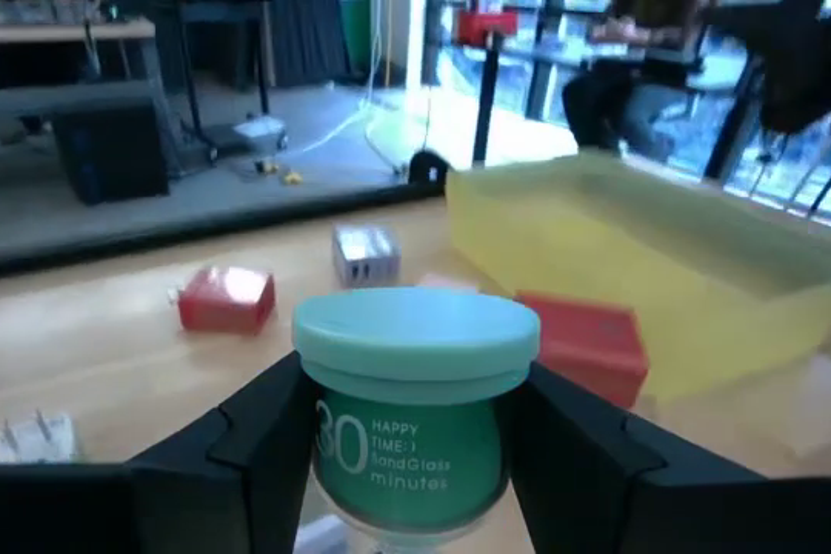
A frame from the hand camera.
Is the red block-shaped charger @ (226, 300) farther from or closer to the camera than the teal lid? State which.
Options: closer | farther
farther
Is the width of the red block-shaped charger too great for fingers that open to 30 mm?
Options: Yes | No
Yes
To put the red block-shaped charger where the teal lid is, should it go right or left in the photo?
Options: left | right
right
